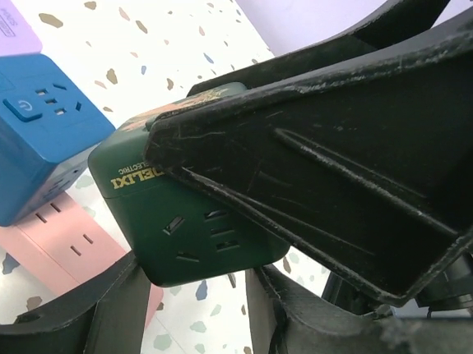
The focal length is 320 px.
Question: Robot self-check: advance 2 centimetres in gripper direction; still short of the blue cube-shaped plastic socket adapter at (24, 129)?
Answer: Yep.

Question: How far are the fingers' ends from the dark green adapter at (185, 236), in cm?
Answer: Approximately 4.3 centimetres.

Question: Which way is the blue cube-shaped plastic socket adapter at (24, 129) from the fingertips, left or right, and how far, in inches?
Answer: 3.1 inches to the left.

